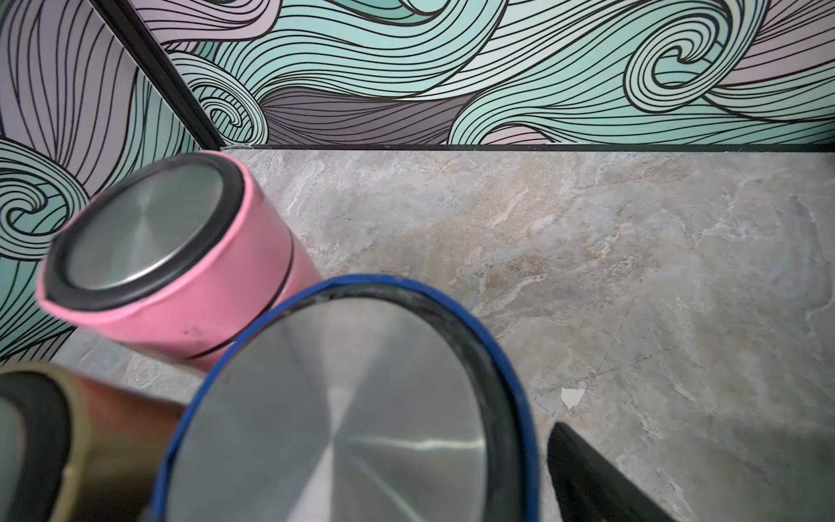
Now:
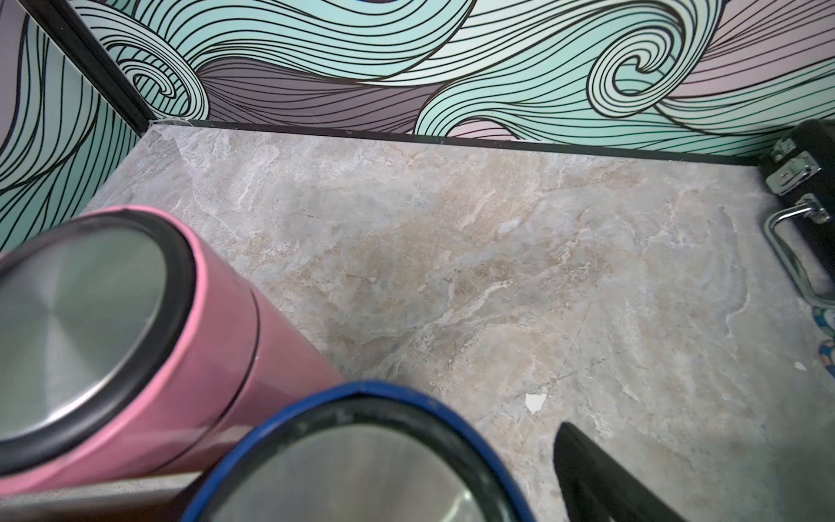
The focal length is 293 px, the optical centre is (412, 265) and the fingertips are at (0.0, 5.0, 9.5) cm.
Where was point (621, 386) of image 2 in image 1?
[673, 385]
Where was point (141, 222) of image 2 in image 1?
[211, 158]
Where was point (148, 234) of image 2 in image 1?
[214, 166]
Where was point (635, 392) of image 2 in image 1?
[690, 391]
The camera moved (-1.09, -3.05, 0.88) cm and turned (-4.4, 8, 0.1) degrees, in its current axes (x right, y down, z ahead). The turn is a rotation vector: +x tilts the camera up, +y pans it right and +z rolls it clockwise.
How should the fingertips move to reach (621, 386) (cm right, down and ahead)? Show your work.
Same point in image 1: (673, 385)
Lens distortion: small
Corrected for the turn = (673, 385) rotated by (4.4, -8, -0.1) degrees = (602, 349)
Shift in y = 349 - 386 = -37 px
Pixels from centre = 349 - 265 = 84 px
Depth = (focal length × move down - pixels from centre × move ahead) / shift = (293 × (-3.05) - 84 × 0.88) / (-37) = (-893.65 - 73.92) / (-37) = -967.57 / (-37) = 26.2 cm
Right of the camera ≈ 18.8 cm
Down from the camera ≈ 10.1 cm
Offset = (right, down, depth) - fingertips = (18.8, 10.1, 26.2) - (0.0, 5.0, 9.5) = (18.8, 5.1, 16.7) cm
Between the fingers? no
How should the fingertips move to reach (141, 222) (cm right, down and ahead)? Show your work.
Same point in image 1: (211, 158)
Lens distortion: small
Corrected for the turn = (211, 158) rotated by (4.4, -8, -0.1) degrees = (135, 117)
Shift in y = 117 - 222 = -105 px
Pixels from centre = 117 - 265 = -148 px
Depth = (focal length × move down - pixels from centre × move ahead) / shift = (293 × (-3.05) - (-148) × 0.88) / (-105) = (-893.65 - (-130.24)) / (-105) = -763.41 / (-105) = 7.3 cm
Right of the camera = (x - centre x) × depth / focal length = (141 - 412) × 7.3 / 293 = -6.8 cm
Down from the camera = (y - centre y) × depth / focal length = (222 - 265) × 7.3 / 293 = -1.1 cm
Offset = (right, down, depth) - fingertips = (-6.8, -1.1, 7.3) - (0.0, 5.0, 9.5) = (-6.8, -6.1, -2.2) cm
Between the fingers? no
